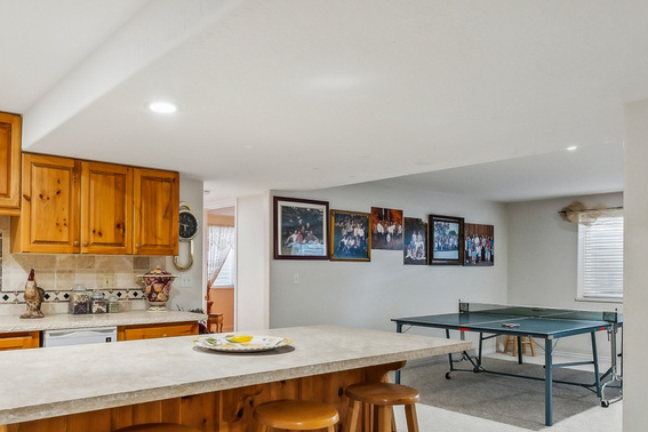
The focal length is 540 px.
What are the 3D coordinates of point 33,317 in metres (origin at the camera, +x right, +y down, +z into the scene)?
(-1.95, 0.67, 3.35)

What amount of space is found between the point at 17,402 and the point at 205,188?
174 inches

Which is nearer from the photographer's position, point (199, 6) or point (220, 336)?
point (199, 6)

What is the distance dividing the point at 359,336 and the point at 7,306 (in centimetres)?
256

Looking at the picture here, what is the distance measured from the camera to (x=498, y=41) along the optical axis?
209 cm

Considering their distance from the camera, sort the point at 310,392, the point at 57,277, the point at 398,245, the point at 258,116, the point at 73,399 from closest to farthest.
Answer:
the point at 73,399, the point at 310,392, the point at 258,116, the point at 57,277, the point at 398,245

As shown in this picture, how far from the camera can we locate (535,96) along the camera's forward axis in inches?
109

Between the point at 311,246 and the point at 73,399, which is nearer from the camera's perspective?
the point at 73,399

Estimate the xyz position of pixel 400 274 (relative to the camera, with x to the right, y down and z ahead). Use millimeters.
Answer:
(963, 787, 7148)

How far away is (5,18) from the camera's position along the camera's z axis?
214 centimetres

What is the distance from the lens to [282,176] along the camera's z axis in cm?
486

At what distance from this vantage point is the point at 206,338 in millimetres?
2423

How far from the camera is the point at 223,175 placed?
4.71m

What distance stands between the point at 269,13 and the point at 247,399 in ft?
4.63

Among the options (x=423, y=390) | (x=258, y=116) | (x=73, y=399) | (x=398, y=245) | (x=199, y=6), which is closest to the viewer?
(x=73, y=399)

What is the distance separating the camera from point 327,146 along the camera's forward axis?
370cm

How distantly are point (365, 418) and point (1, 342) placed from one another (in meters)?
2.14

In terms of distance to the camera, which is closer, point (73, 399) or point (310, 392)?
point (73, 399)

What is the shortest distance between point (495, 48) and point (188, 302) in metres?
3.41

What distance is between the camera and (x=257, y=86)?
95.8 inches

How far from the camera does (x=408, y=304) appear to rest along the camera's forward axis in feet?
23.7

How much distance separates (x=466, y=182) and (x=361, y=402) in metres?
4.79

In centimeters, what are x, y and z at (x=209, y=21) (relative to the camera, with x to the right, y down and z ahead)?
(-38, -62, 180)
